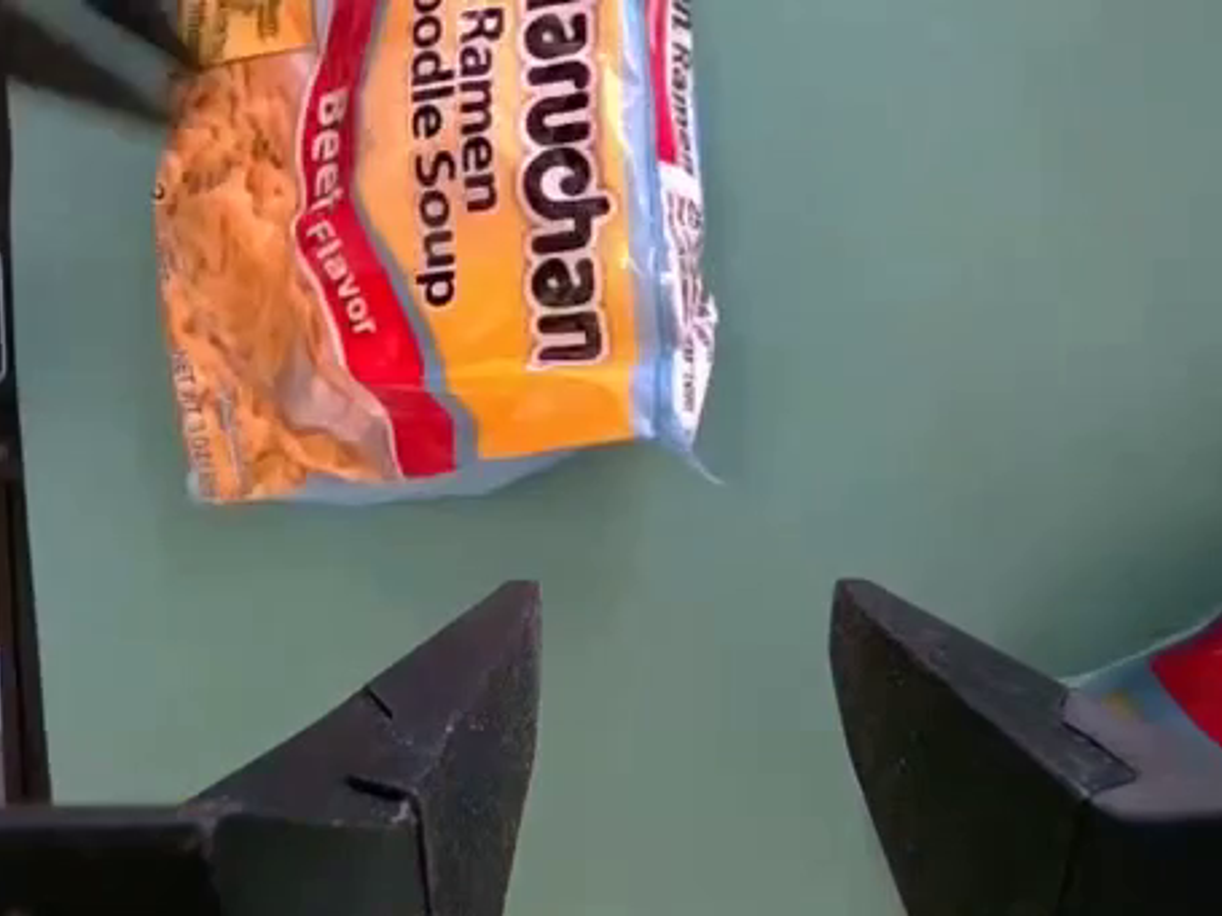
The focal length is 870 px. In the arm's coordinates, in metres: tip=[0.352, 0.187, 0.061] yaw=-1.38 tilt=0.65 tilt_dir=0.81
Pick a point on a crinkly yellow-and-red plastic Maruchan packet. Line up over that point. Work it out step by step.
Crinkly yellow-and-red plastic Maruchan packet: at (441, 318)
Spot straight below the gripper: (815, 631)
Offset right in the image ~ -0.058 m
Offset up in the image ~ 0.057 m
Image right, in the arm's axes = (cos(yaw), sin(yaw)) = (cos(-1.38), sin(-1.38)) = (0.190, -0.982)
Image up, in the arm's axes = (-sin(yaw), cos(yaw)) = (0.982, 0.190)
Move = offset right * image right + offset up * image up = -0.058 * (0.190, -0.982) + 0.057 * (0.982, 0.190) = (0.045, 0.068) m
New position = tip + move = (0.352, 0.187) + (0.045, 0.068) = (0.397, 0.255) m
Length of the move = sqrt(0.045**2 + 0.068**2) = 0.082 m
Already lined up (within 0.02 m)? 0.082 >= 0.02, so no
